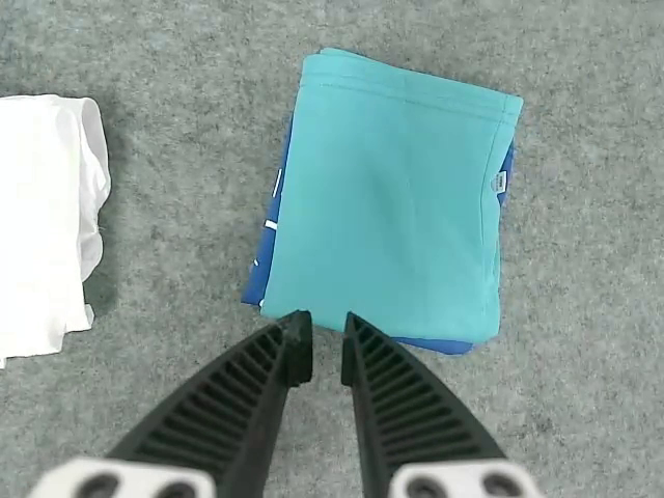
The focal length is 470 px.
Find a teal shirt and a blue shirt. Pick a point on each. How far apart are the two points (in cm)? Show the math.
Teal shirt: pixel (399, 198), depth ≈ 28.8 cm
Blue shirt: pixel (265, 268), depth ≈ 29.0 cm
Gap in the image plane ≈ 9.4 cm
Depth gap = 29.0 - 28.8 = 0.2 cm
Distance = √(gap in the image plane² + depth gap²) = √(9.4² + 0.2²) = 9.4 cm
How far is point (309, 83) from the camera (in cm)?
29.1
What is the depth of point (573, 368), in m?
0.355
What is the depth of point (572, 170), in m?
0.368
